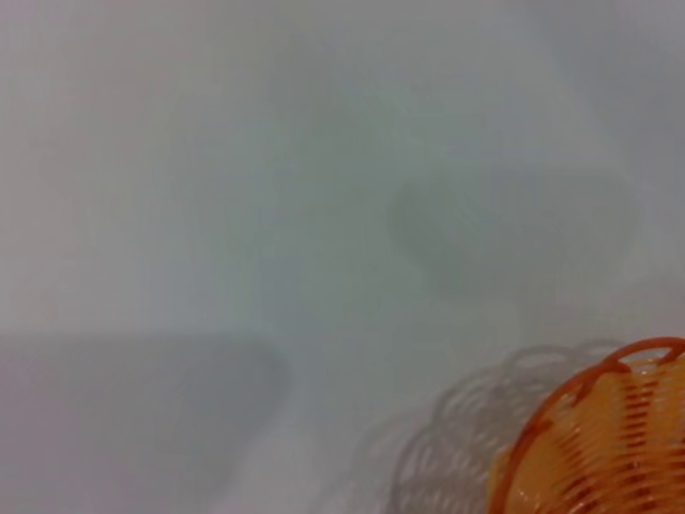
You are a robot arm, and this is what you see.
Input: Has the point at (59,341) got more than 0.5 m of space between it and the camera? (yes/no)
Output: No
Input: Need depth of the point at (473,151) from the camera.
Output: 0.270 m
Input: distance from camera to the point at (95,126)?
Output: 0.231 m
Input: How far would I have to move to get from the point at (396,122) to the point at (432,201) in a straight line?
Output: 0.038 m
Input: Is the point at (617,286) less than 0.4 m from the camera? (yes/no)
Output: Yes
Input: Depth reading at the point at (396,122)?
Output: 0.266 m
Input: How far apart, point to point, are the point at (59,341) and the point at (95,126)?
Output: 0.079 m
